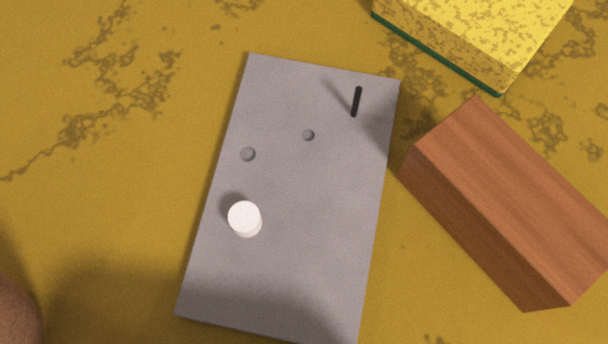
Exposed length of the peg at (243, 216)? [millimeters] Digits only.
15
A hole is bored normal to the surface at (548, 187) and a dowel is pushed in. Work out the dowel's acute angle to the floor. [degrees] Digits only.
90
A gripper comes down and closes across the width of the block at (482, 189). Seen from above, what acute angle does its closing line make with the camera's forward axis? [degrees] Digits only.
51
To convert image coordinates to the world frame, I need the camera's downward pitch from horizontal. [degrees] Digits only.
70
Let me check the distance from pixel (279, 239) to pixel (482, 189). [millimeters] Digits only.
115
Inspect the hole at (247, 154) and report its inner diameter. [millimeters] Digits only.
10
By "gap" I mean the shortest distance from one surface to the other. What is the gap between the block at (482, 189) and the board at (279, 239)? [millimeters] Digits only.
7
